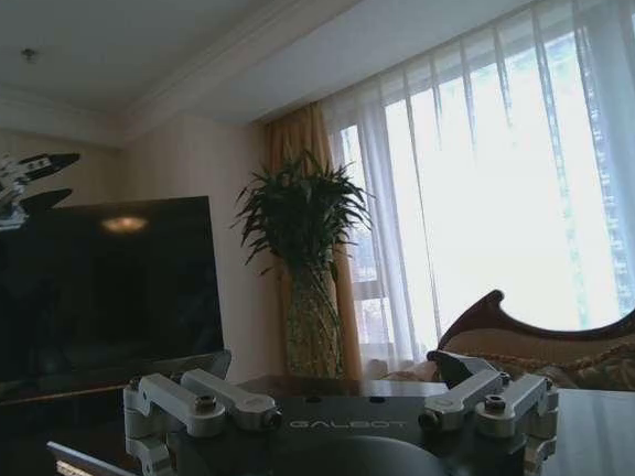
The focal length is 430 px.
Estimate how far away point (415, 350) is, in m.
2.632
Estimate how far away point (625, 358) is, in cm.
134.7
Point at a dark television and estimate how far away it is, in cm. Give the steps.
Position in the image: (89, 289)
Edge pixels: (78, 207), (95, 369)
Size in pixels = sqrt((95 - 78)**2 + (369 - 207)**2) = 163 px
Real size ~ 89.1 cm
Distance = focal length * real size / size in pixels = 430 * 89.1 / 163 = 235.0 cm
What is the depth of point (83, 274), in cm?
233.1
